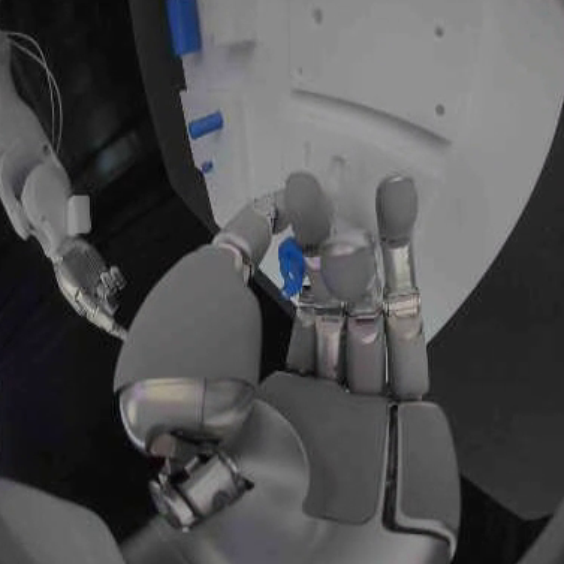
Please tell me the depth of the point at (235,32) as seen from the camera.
Maybe 10.2 centimeters.
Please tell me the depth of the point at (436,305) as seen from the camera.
Maybe 12.6 centimeters.
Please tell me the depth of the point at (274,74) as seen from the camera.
Maybe 12.4 centimeters.
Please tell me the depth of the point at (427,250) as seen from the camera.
Maybe 11.3 centimeters.
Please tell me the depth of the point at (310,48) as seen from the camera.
Maybe 9.0 centimeters.
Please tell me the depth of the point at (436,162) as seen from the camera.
Maybe 8.3 centimeters.
